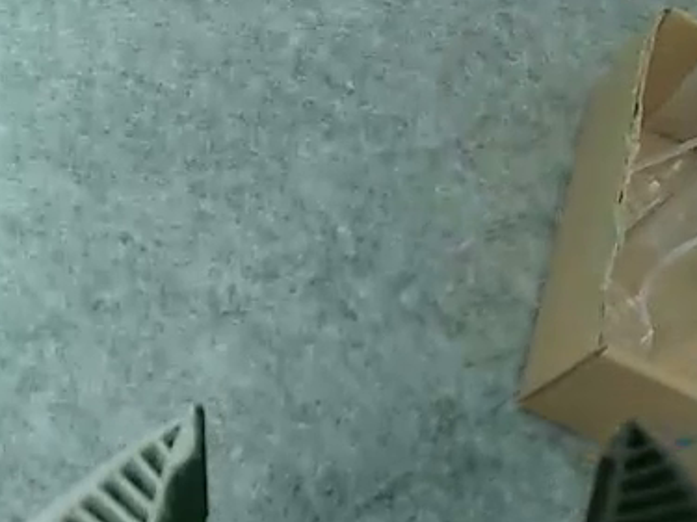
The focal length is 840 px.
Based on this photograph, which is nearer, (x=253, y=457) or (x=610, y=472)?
(x=610, y=472)

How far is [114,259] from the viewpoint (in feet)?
0.821

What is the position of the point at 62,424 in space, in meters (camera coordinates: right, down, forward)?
(-0.079, 0.045, 0.224)

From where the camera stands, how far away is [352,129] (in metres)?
0.295

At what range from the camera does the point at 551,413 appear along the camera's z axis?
26.0 cm

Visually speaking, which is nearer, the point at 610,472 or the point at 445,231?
the point at 610,472

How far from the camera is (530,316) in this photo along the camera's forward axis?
279 mm

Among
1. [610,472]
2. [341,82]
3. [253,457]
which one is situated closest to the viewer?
[610,472]

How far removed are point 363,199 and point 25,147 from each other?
0.356ft

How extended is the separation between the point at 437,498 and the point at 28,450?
0.382ft

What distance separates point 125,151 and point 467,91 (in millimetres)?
126

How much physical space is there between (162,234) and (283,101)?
0.221ft

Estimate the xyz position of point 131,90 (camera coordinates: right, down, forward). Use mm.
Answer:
(-71, -56, 279)

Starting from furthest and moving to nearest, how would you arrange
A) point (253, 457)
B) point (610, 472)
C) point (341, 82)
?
1. point (341, 82)
2. point (253, 457)
3. point (610, 472)

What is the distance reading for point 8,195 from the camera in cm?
25.1

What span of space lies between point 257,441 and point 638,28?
23.4cm

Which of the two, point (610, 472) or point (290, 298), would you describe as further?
point (290, 298)

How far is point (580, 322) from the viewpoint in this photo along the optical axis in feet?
0.827

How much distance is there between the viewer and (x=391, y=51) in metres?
0.315

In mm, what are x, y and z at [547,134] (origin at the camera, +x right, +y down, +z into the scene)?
(72, -45, 317)

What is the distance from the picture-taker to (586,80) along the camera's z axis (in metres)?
0.334

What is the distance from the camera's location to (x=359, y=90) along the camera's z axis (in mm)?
303

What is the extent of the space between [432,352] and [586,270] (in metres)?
0.054
